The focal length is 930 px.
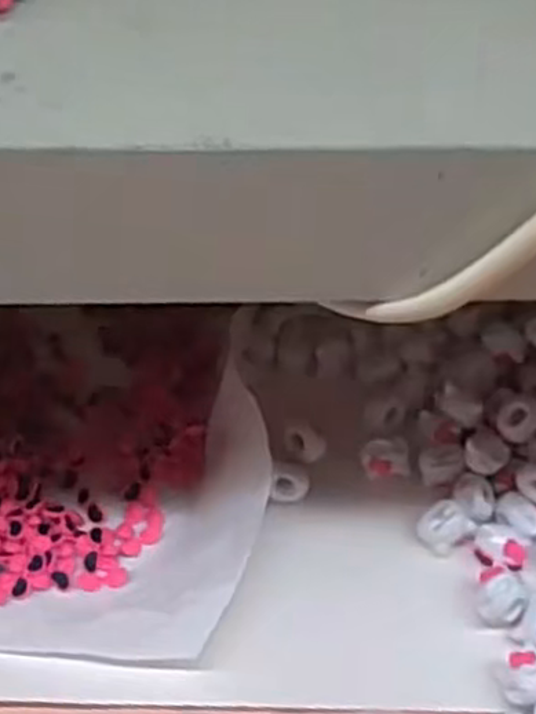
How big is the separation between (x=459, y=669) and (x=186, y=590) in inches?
7.22

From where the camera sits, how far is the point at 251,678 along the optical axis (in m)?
0.515

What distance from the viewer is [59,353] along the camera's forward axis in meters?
0.560

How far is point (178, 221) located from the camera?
400 millimetres

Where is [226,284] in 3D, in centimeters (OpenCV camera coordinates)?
(-1.9, -3.2, 41.5)

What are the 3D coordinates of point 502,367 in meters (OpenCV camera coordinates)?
(0.129, 0.006, 0.536)

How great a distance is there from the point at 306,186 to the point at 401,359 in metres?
0.173

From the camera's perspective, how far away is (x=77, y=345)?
0.566 meters

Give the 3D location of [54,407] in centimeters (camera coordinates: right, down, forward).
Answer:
(-12.2, 2.9, 52.4)

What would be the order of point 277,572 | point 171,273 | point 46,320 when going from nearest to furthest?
point 171,273 → point 277,572 → point 46,320

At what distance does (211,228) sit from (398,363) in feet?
0.627

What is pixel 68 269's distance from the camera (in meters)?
0.374

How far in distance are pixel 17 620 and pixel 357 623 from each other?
193 mm

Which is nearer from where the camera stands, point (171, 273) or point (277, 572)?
point (171, 273)

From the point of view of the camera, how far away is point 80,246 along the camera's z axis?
377mm

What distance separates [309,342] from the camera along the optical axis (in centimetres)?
56.2

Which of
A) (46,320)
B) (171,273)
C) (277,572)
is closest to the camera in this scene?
(171,273)

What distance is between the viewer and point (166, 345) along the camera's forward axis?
56.5 cm

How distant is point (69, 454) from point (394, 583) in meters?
0.194

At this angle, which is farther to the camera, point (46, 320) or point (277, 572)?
point (46, 320)

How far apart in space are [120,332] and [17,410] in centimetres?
8.7

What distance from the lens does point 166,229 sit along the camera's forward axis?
39.8 cm
